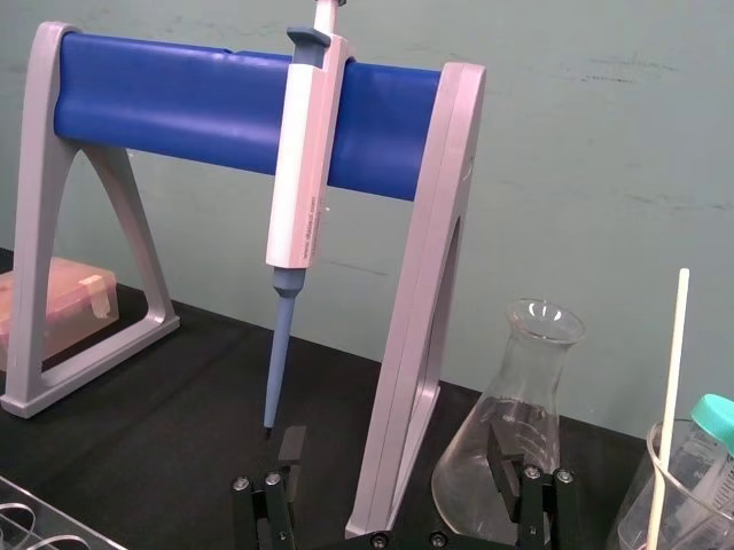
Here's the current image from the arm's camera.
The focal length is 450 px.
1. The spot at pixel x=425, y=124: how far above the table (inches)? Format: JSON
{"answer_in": 9.5}
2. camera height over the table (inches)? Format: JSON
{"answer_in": 10.6}
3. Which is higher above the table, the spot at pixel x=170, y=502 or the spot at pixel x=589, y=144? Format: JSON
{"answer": "spot at pixel x=589, y=144"}
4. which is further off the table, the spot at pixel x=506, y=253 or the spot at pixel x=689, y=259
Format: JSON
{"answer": "spot at pixel x=689, y=259"}
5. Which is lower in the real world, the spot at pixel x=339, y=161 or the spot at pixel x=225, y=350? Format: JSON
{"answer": "spot at pixel x=225, y=350"}
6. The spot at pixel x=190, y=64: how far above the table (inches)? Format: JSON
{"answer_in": 10.2}
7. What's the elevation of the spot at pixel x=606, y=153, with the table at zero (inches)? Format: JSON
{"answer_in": 7.8}
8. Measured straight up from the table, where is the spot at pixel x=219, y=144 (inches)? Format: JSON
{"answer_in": 8.5}
